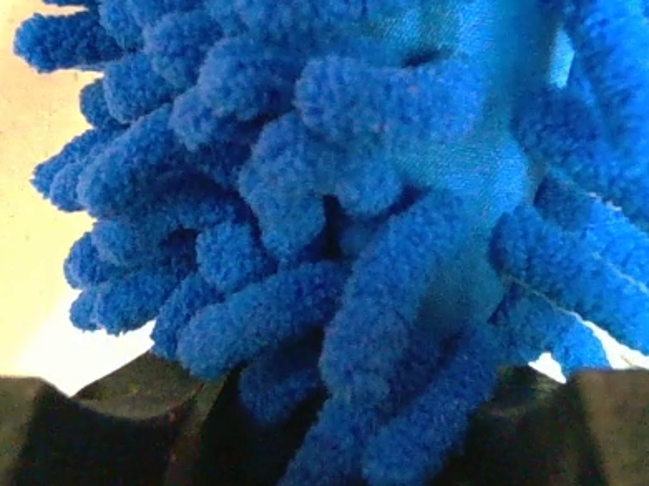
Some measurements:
(1) Would you say pixel (492,106) lies more than 5 centimeters from where the camera is? Write 1 for yes and 0 for no.
Solution: 1
(2) How far does pixel (402,447) sit from pixel (14,312)? Reply in plain English.
Solution: Estimated: 36 centimeters.
(3) What distance separates pixel (14,312) from the camera? Reply in plain English.
Solution: Pixel (14,312) sits about 38 centimeters away.
